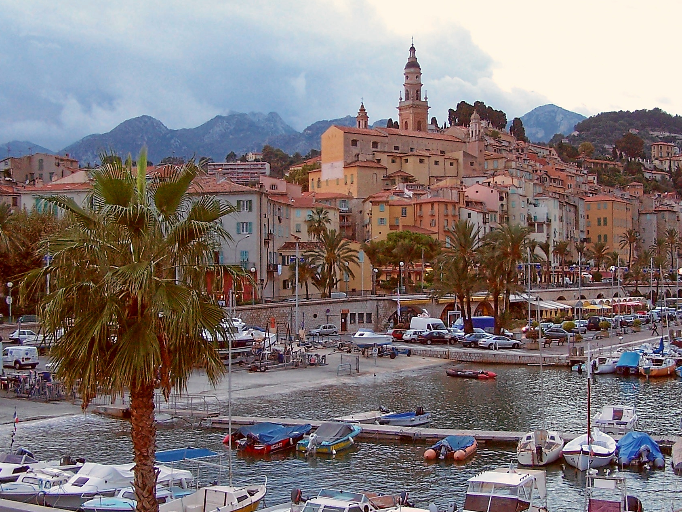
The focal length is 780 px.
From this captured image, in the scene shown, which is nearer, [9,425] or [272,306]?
[9,425]

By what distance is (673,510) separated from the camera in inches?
913

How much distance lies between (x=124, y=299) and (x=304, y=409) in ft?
105

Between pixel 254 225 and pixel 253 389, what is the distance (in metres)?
33.2

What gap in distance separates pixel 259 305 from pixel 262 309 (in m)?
0.47

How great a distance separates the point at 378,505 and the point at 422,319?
55551mm

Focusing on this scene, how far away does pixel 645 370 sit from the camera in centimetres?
5703

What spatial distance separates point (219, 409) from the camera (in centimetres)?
4090

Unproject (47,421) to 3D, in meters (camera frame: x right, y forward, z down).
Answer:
(-13.95, 38.09, 7.88)

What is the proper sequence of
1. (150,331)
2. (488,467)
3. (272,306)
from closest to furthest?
(150,331) < (488,467) < (272,306)

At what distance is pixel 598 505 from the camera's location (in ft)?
66.6

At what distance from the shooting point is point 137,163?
1266 centimetres

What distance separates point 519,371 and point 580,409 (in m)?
16.6

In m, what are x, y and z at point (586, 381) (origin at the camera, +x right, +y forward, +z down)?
(17.14, 53.90, 8.76)

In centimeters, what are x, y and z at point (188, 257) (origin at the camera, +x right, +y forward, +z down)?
(-238, 1244, 2)

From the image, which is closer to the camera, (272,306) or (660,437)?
(660,437)

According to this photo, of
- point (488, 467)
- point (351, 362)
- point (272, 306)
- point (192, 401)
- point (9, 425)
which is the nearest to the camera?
point (488, 467)

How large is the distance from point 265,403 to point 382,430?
10.9 metres

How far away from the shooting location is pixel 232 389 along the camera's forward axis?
4803 cm

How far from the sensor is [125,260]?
12.4 metres

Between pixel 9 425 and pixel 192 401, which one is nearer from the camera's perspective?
pixel 9 425

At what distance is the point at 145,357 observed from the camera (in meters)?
11.7

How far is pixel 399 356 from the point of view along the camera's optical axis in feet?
220
